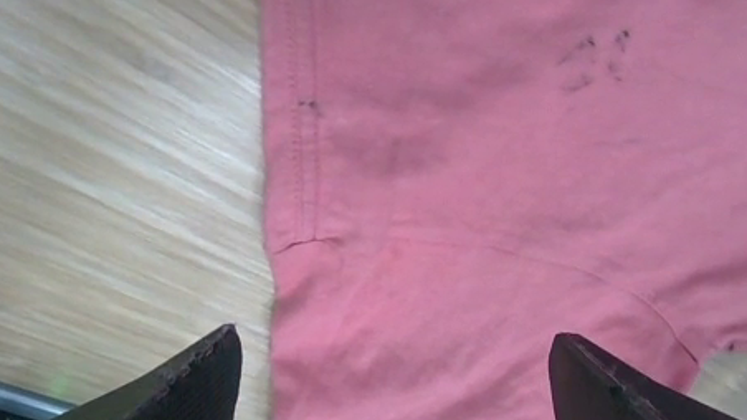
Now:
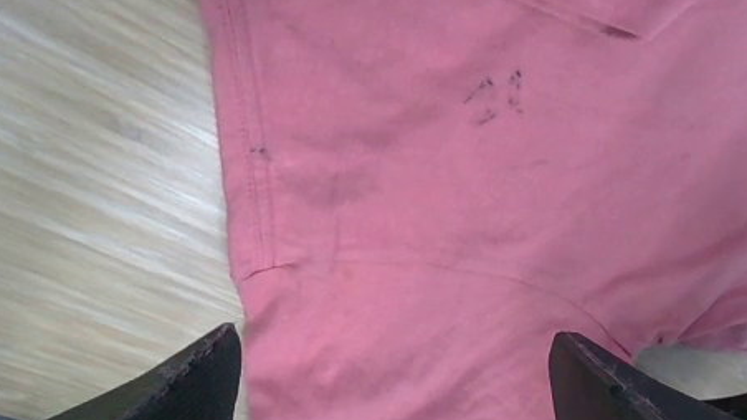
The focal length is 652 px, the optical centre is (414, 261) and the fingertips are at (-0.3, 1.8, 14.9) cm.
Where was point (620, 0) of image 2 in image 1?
out of view
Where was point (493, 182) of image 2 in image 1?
[575, 160]
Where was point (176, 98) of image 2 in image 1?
[214, 33]
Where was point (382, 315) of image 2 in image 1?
[430, 299]
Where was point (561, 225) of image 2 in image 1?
[643, 214]
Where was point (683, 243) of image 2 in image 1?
out of view
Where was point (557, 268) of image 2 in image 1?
[631, 262]
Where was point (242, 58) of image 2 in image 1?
out of view
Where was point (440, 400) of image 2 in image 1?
[481, 395]
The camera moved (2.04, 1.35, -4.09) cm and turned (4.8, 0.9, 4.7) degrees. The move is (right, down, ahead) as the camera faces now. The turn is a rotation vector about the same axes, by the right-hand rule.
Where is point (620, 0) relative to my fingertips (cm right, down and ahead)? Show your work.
Match in image 1: out of view, so can't triangulate
Depth ~ 26.0 cm
Right of the camera = (x - centre x) * depth / focal length = (620 - 414) * 26.0 / 652 = 8.2 cm
Down from the camera = (y - centre y) * depth / focal length = (0 - 261) * 26.0 / 652 = -10.4 cm
Offset = (right, down, depth) - fingertips = (8.2, -10.4, 26.0) - (-0.3, 1.8, 14.9) = (8.5, -12.2, 11.1) cm
Is that point where the fingertips would close? no
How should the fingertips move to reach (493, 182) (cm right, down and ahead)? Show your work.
Match in image 1: (575, 160)
Lens distortion: small
Without the rotation = (575, 160) rotated by (-4.8, -0.9, -4.7) degrees = (556, 203)
Shift in x = 556 - 493 = 63 px
Pixels from centre = 556 - 414 = 142 px
Depth = (focal length * move right - pixels from centre * move ahead) / shift = (652 * 2.04 - 142 * (-4.09)) / 63 = (1330.08 - (-580.78)) / 63 = 1910.86 / 63 = 30.3 cm
Right of the camera = (x - centre x) * depth / focal length = (493 - 414) * 30.3 / 652 = 3.7 cm
Down from the camera = (y - centre y) * depth / focal length = (182 - 261) * 30.3 / 652 = -3.7 cm
Offset = (right, down, depth) - fingertips = (3.7, -3.7, 30.3) - (-0.3, 1.8, 14.9) = (4.0, -5.5, 15.4) cm
Is that point where the fingertips would close? no
